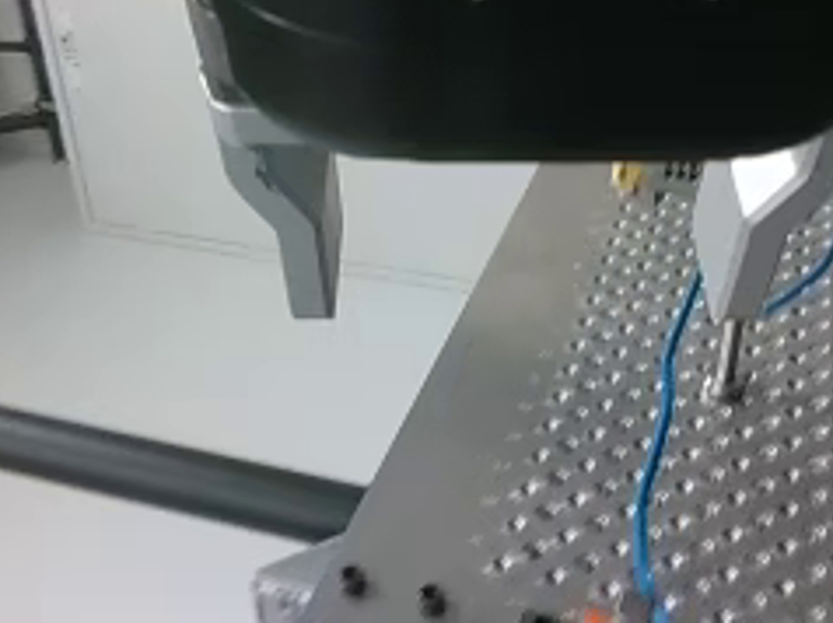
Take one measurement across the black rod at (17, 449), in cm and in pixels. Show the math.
Actual size ≈ 2.7 cm
Opposite edges: (13, 471), (26, 413)
Size in the image = sqrt((26 - 13)^2 + (471 - 413)^2) = 59 px
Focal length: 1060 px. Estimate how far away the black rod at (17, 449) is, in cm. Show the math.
Depth = focal length * actual size / size in the image = 1060 * 2.7 / 59 = 48.5 cm
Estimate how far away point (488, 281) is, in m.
0.56
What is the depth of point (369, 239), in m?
1.79
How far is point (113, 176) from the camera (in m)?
1.90
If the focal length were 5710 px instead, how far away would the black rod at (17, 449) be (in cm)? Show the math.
Depth = focal length * actual size / size in the image = 5710 * 2.7 / 59 = 261.3 cm
